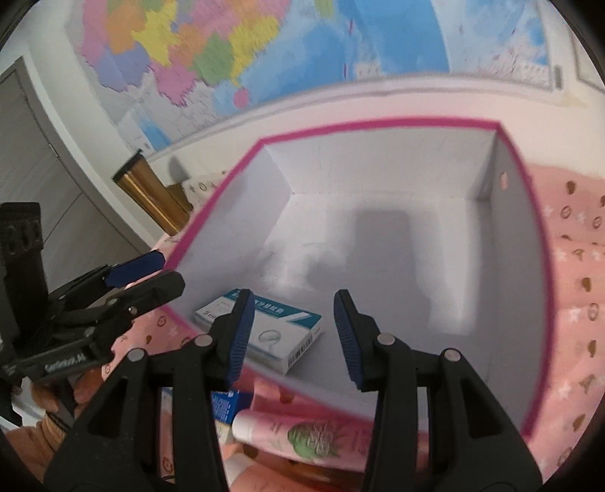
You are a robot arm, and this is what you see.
(1) In this image, which is closer: the spot at (318, 104) or the pink-rimmed box at (378, 125)? Tell me briefly.
Solution: Looks like the pink-rimmed box at (378, 125).
